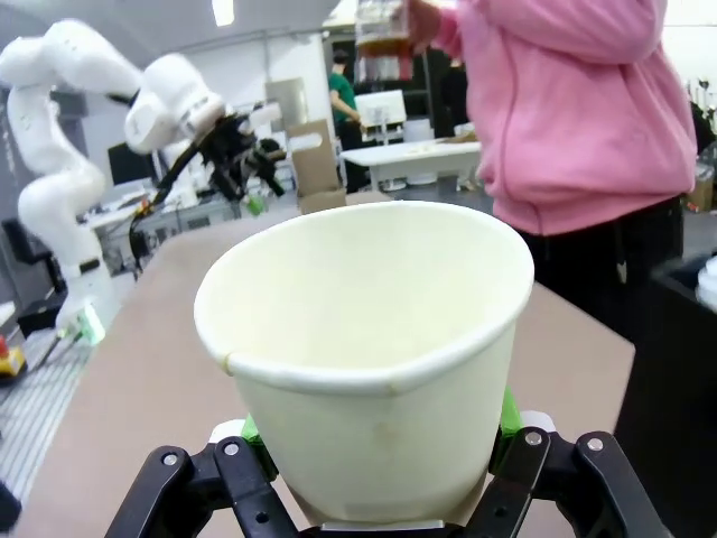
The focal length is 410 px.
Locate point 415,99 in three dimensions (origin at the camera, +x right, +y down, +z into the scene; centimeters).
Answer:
(91.3, -288.5, 613.3)

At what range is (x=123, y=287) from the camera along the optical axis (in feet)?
7.433

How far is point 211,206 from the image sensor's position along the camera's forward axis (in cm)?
221.2

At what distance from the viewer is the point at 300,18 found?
16.492ft

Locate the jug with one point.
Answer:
[385, 31]

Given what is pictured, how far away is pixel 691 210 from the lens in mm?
3154

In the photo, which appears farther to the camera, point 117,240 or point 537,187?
point 117,240

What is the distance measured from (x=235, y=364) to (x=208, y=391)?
35.7cm

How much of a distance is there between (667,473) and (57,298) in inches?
104.79

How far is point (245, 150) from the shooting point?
66.5cm

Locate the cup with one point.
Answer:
(369,349)

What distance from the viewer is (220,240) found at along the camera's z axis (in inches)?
35.84

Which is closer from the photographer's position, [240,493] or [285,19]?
[240,493]

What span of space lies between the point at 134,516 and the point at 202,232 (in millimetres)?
1026

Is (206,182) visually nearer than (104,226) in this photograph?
No

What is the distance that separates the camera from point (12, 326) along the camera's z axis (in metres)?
2.341

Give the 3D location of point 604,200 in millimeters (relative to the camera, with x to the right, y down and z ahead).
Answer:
(296, -93, 423)

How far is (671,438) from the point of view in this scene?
16.7 centimetres

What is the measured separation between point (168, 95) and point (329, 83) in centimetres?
411.2
